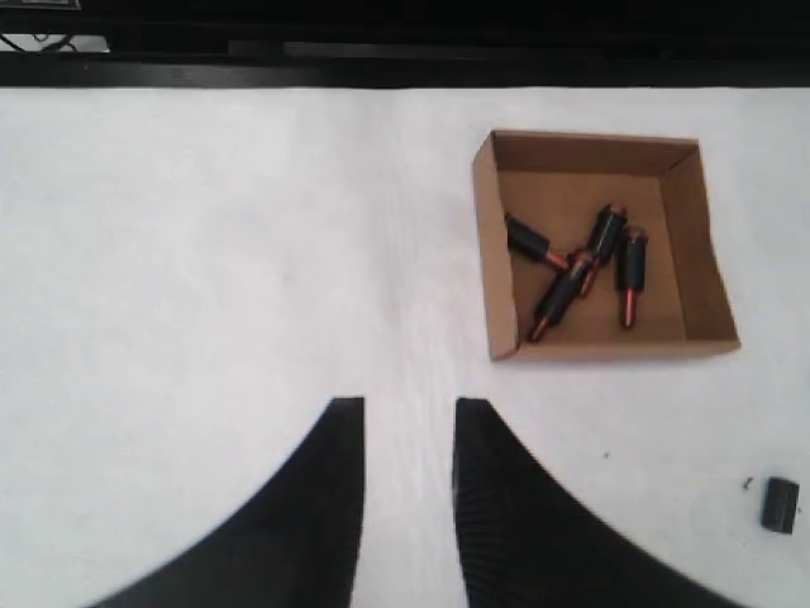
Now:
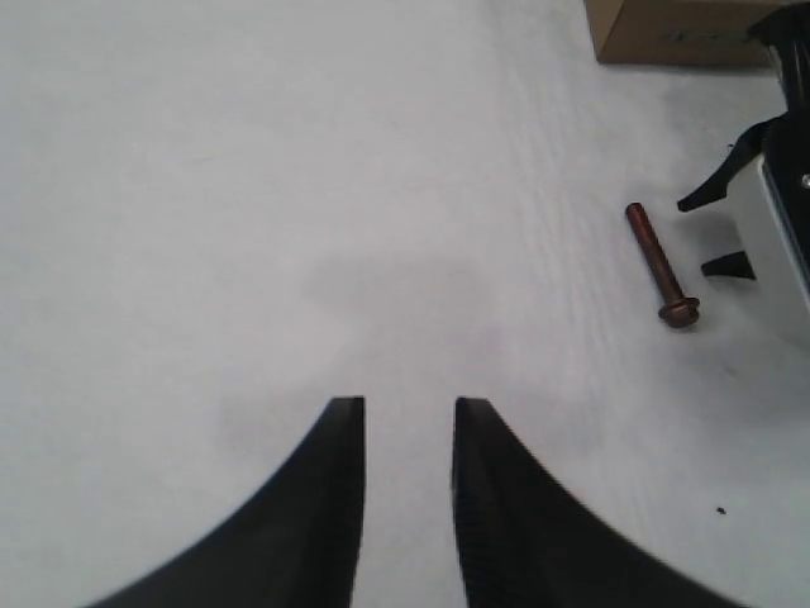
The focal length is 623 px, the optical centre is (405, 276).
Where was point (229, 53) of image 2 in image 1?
[83, 338]
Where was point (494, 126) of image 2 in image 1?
[379, 418]
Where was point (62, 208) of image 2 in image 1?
out of view
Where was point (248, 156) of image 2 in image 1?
[107, 488]
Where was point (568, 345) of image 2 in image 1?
out of view
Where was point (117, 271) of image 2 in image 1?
out of view
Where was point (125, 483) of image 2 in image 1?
out of view
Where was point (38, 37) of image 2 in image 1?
out of view
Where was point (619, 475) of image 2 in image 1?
out of view
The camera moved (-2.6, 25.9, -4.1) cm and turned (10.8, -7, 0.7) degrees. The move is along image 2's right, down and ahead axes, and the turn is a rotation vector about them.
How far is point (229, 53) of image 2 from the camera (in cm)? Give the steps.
In image 1: (83, 338)
Lens distortion: small
Without the rotation = (83, 338) rotated by (-10.8, 7, -0.7) degrees = (166, 457)
Parallax in y = 457 - 53 = 404 px
Pixels from centre = 457 - 276 = 181 px
Depth = (focal length * move down - pixels from centre * move ahead) / parallax = (623 * 25.9 - 181 * (-4.1)) / 404 = (16135.7 - (-742.1)) / 404 = 16877.8 / 404 = 41.8 cm
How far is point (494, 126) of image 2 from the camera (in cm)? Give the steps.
In image 1: (379, 418)
Lens distortion: small
Without the rotation = (379, 418) rotated by (-10.8, 7, -0.7) degrees = (459, 549)
Parallax in y = 549 - 126 = 423 px
Pixels from centre = 549 - 276 = 273 px
Depth = (focal length * move down - pixels from centre * move ahead) / parallax = (623 * 25.9 - 273 * (-4.1)) / 423 = (16135.7 - (-1119.3)) / 423 = 17255 / 423 = 40.8 cm
